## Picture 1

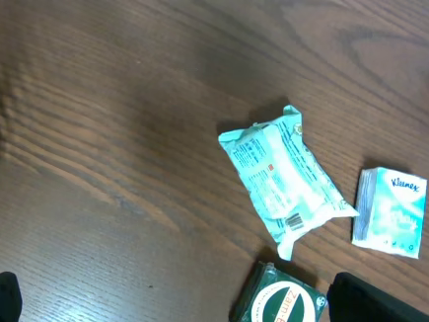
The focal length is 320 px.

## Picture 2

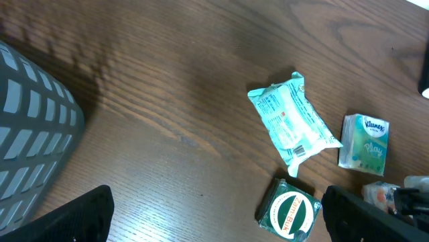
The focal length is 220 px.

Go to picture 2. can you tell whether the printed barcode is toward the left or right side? right
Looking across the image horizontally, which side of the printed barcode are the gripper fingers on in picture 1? left
